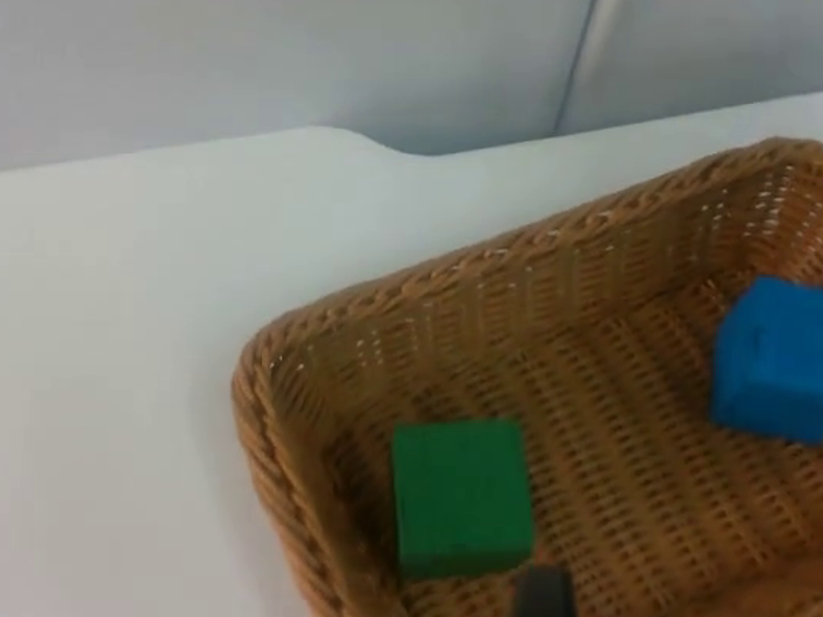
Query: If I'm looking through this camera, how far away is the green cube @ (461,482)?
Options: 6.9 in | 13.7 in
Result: 13.7 in
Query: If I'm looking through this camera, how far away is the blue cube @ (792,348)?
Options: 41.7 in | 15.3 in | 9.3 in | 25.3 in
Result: 15.3 in
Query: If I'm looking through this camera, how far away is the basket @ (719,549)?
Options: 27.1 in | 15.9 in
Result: 15.9 in
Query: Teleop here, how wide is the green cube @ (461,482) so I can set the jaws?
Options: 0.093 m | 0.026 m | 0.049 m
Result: 0.049 m
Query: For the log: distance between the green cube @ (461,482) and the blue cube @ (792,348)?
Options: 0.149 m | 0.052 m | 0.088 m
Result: 0.149 m
